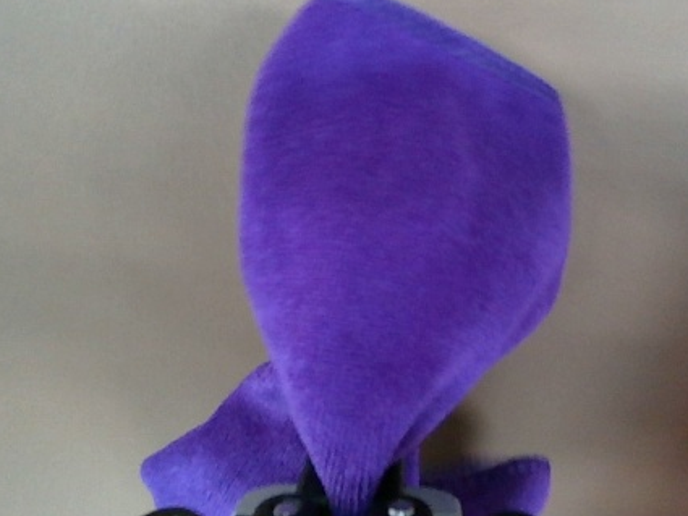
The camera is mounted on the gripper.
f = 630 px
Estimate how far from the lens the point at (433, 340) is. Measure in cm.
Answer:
15.6
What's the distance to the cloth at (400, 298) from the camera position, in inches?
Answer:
6.3
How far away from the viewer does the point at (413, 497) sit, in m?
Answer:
0.125
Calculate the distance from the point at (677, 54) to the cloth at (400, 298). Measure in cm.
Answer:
12.1
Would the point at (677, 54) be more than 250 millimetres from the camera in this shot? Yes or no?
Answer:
No.
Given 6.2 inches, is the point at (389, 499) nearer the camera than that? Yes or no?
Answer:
Yes.
